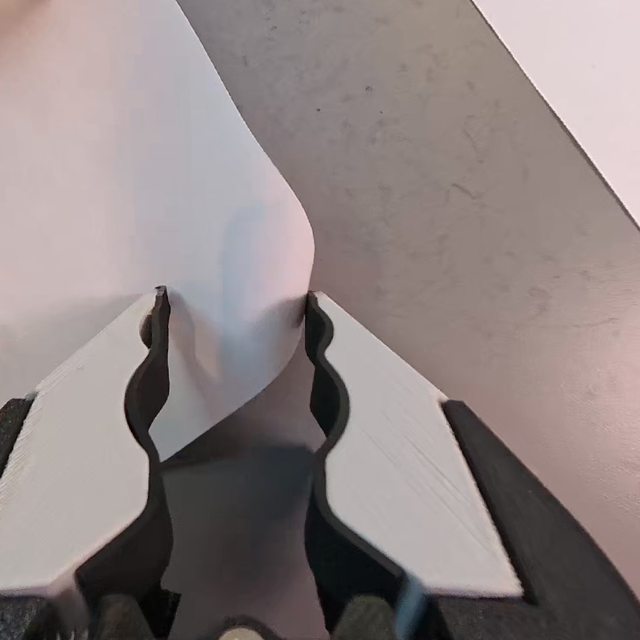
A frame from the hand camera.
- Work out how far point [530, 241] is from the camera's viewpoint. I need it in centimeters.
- 17.3 centimeters
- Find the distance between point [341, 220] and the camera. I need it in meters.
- 0.167 meters
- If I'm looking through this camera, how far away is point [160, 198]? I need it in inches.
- 6.3 inches
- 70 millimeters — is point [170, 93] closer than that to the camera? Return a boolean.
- false
